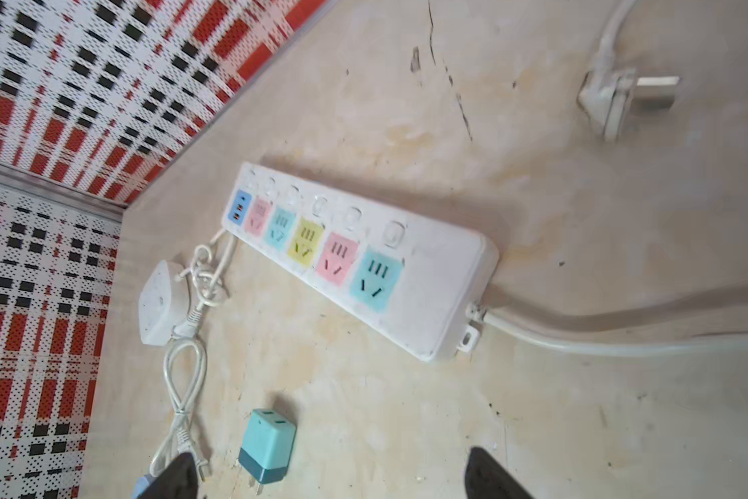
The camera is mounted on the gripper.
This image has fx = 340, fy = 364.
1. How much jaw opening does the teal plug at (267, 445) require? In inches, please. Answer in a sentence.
A grasp on the teal plug at (267, 445) requires a jaw opening of about 1.8 in.
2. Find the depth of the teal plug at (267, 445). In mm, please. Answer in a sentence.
From the lens, the teal plug at (267, 445) is about 277 mm away.
